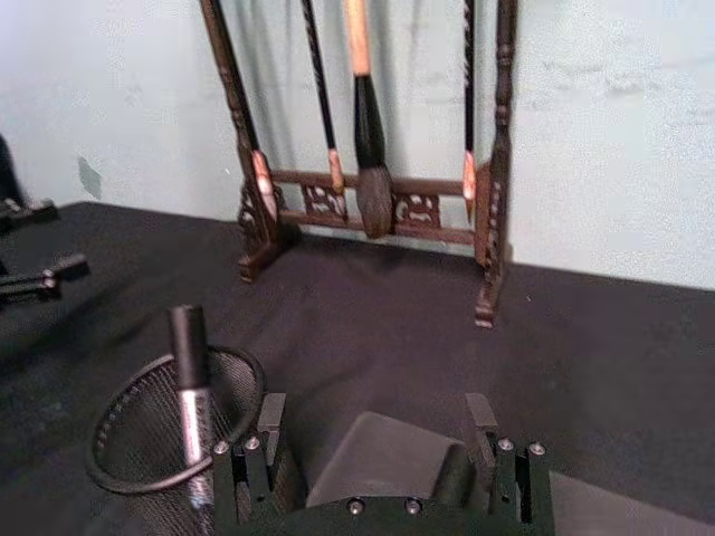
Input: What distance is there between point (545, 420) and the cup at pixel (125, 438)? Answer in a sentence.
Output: The cup at pixel (125, 438) lies at a distance from point (545, 420) of about 25.0 centimeters.
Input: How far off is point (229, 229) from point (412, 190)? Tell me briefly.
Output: The distance from point (412, 190) to point (229, 229) is 30.4 centimeters.
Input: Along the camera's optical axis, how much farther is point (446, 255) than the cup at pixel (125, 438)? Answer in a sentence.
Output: Point (446, 255) is farther from the camera than the cup at pixel (125, 438) by 23.2 centimeters.
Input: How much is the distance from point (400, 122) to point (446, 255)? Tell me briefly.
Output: Point (400, 122) and point (446, 255) sit about 14.3 centimeters from each other.
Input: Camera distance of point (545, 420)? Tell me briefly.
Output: Point (545, 420) appears at a camera distance of 28.4 centimeters.
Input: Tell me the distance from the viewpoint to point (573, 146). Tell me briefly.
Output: The range from the camera to point (573, 146) is 35.0 centimeters.
